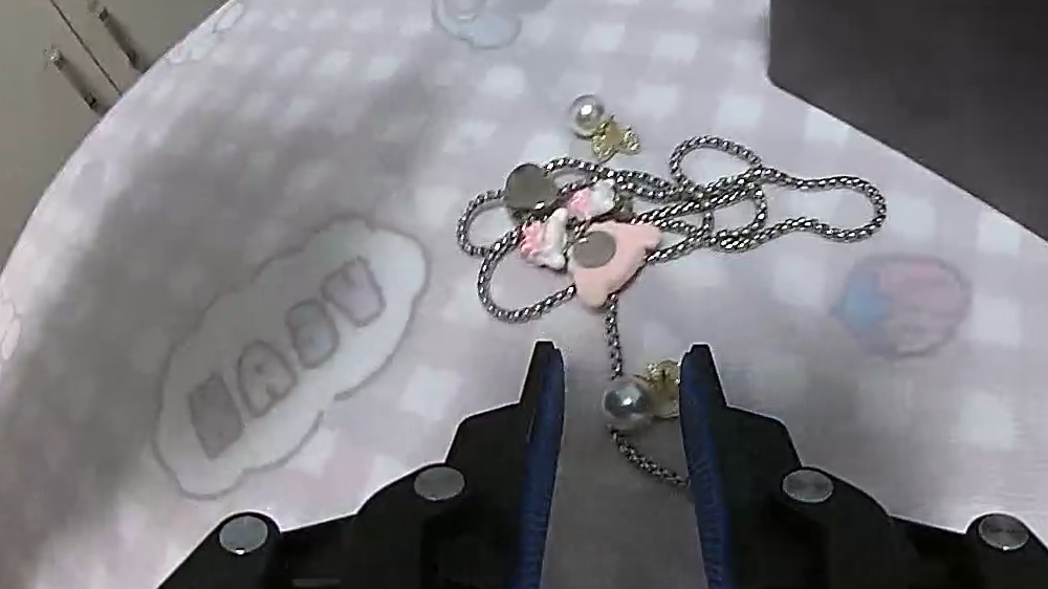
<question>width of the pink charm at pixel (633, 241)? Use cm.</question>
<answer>Around 2.2 cm across.</answer>
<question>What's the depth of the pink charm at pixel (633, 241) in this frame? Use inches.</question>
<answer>It's roughly 5.8 in from the lens.</answer>
